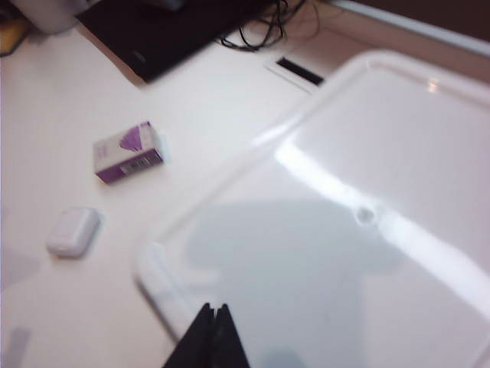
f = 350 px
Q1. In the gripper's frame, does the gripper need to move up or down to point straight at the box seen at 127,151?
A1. down

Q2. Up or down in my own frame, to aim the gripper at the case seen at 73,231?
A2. down

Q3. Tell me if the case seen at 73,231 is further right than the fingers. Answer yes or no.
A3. No

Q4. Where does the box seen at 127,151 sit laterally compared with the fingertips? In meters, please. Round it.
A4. left: 0.14

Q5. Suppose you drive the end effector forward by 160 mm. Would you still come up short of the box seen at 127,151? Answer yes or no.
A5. Yes

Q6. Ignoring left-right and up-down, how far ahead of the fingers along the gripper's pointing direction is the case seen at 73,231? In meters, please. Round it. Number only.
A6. 0.22

